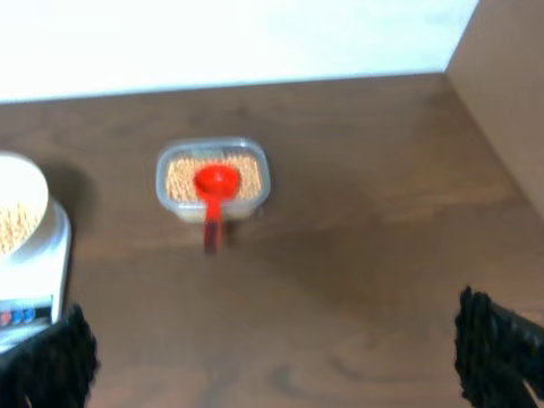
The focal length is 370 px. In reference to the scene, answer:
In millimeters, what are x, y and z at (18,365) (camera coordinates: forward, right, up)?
(72, -51, -32)

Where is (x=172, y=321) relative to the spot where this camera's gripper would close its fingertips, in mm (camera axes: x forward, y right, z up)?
(386, -128, -120)

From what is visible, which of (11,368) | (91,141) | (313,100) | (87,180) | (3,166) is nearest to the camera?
(11,368)

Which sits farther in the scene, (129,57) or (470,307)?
(129,57)

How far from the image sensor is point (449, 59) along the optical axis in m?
0.804

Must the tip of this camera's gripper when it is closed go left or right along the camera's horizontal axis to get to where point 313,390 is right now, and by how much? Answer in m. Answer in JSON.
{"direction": "right", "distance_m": 0.053}

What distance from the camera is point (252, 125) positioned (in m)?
0.683

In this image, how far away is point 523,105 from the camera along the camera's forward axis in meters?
0.623

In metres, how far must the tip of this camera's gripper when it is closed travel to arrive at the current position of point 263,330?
0.410

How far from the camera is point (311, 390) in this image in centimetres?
44.8

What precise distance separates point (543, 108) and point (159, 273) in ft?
2.108

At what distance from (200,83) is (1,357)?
0.716m

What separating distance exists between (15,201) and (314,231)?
1.436ft

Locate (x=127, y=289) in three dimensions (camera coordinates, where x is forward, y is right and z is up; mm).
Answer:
(500, -198, -117)

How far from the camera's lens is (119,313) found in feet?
1.579

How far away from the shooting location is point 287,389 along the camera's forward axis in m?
0.447

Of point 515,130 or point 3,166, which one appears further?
point 515,130

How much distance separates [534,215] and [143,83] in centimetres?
73.0

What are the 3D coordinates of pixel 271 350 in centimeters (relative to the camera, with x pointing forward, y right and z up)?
(47.0, -0.1, -18.7)

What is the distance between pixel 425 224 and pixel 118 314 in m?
0.473

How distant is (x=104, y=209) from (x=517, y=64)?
72.0cm

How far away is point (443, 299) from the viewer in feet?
1.709

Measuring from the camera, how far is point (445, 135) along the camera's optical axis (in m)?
0.704

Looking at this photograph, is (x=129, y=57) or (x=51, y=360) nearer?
(x=51, y=360)

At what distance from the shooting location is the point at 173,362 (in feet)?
1.491

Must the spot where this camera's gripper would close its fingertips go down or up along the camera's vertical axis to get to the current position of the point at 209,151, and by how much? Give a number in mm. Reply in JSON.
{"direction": "up", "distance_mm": 115}

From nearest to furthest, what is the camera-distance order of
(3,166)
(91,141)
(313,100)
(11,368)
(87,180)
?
(11,368) → (3,166) → (87,180) → (91,141) → (313,100)
